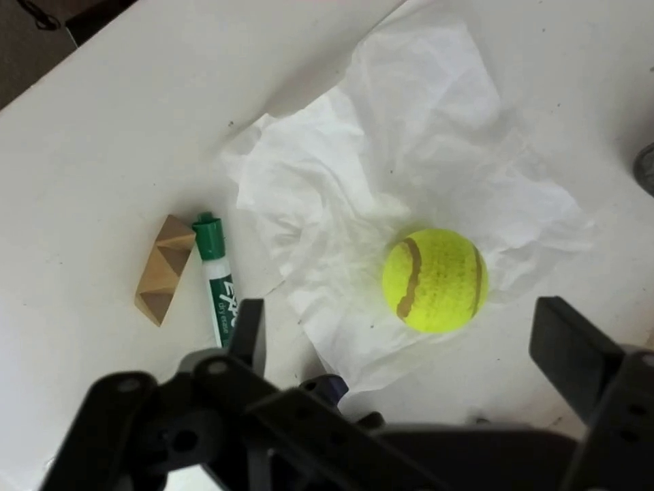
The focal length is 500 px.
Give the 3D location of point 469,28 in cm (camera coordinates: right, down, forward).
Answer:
(8.5, -13.0, 30.5)

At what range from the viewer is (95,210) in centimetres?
29.7

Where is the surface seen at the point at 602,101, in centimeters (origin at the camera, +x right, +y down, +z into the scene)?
(17.7, -9.2, 32.9)

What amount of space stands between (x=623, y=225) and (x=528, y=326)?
9.4 centimetres

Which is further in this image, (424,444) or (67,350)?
(67,350)

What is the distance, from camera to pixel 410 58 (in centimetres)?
30.0

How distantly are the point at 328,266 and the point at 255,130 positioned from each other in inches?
3.76

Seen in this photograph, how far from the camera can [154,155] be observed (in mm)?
295

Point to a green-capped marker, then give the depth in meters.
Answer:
(220, 294), 0.303 meters

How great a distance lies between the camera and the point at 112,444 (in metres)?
0.088

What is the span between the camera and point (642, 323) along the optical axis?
374mm

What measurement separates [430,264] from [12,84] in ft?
3.596

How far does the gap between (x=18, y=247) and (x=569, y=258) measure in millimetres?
357

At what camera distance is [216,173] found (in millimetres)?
302

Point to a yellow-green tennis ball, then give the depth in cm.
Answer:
(435, 280), 27.9 cm

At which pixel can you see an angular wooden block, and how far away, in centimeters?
[163, 273], 29.1 centimeters

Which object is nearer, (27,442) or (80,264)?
(80,264)

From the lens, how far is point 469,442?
9.3 centimetres

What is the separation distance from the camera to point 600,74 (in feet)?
1.064

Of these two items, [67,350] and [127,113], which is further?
[67,350]
